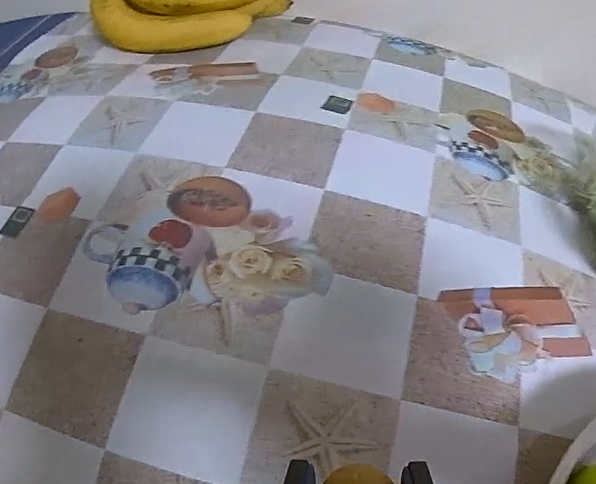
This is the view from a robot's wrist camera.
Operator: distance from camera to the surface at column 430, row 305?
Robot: around 0.236 metres
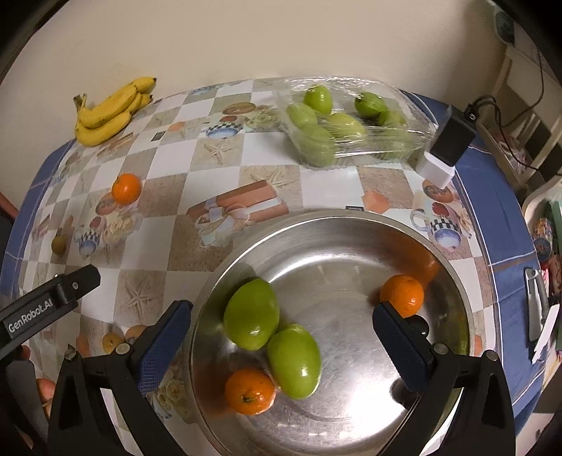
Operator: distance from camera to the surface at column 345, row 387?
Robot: around 0.139 metres
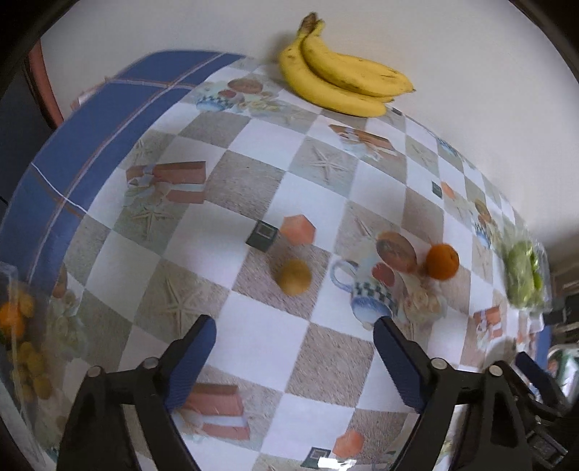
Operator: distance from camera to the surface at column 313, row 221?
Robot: around 0.199 metres
